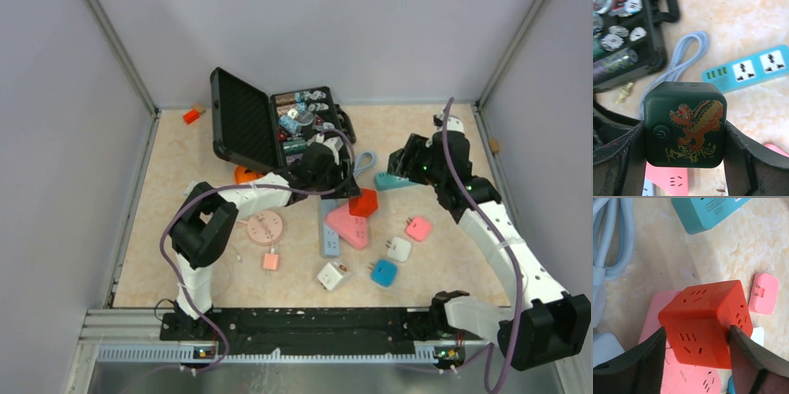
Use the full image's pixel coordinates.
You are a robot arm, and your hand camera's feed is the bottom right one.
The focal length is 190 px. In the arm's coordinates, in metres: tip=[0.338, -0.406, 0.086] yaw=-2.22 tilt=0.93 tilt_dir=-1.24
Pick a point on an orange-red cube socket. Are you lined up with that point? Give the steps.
Orange-red cube socket: pixel (702, 316)
Going straight down, the gripper lands at: (697, 330)
Gap right in the image: about -0.003 m
Gap up in the image: about 0.013 m
Image right, in the arm's axes = (cos(yaw), sin(yaw)) = (cos(-2.22), sin(-2.22)) = (-0.605, -0.797)
Image up, in the arm's axes = (-sin(yaw), cos(yaw)) = (0.797, -0.605)
Move = gap right * image right + gap up * image up = -0.003 * (-0.605, -0.797) + 0.013 * (0.797, -0.605) = (0.012, -0.005) m
Target = tip + move = (0.338, -0.406) + (0.012, -0.005) = (0.350, -0.411) m
Distance to move = sqrt(0.012^2 + (-0.005)^2) = 0.013 m
Lined up (within 0.02 m)? 0.013 < 0.02, so yes
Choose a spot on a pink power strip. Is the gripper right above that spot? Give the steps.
Pink power strip: pixel (684, 386)
Going straight down, the gripper lands at: (697, 330)
Gap right in the image: about 0.011 m (measured in the arm's xy plane; from this camera angle, the point appears left of the landing spot)
Gap up in the image: about -0.069 m
Image right, in the arm's axes = (cos(yaw), sin(yaw)) = (cos(-2.22), sin(-2.22)) = (-0.605, -0.797)
Image up, in the arm's axes = (-sin(yaw), cos(yaw)) = (0.797, -0.605)
Move = gap right * image right + gap up * image up = 0.011 * (-0.605, -0.797) + (-0.069) * (0.797, -0.605) = (-0.062, 0.033) m
Target = tip + move = (0.338, -0.406) + (-0.062, 0.033) = (0.276, -0.373) m
Distance to move = sqrt((-0.062)^2 + 0.033^2) = 0.070 m
Lined up (within 0.02 m)? 0.070 >= 0.02, so no
